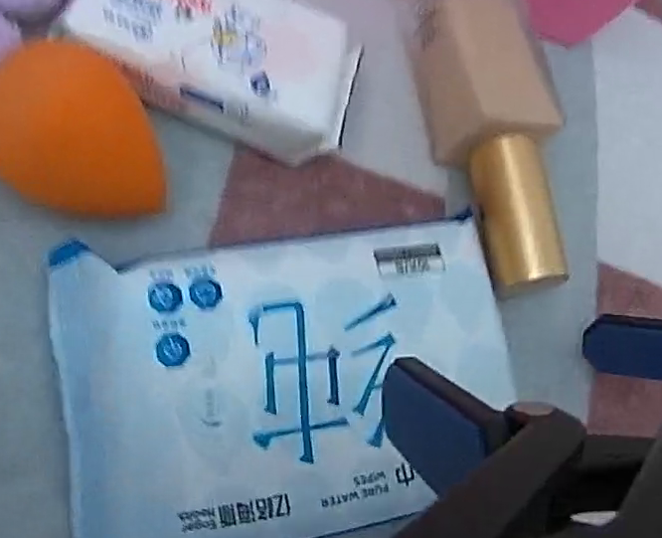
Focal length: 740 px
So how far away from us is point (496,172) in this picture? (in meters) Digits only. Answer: 0.217
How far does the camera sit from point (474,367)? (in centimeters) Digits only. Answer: 19.8
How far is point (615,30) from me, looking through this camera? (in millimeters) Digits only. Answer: 299
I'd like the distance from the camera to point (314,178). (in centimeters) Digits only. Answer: 21.6
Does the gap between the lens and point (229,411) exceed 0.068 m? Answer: Yes.
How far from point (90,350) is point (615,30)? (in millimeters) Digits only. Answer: 257
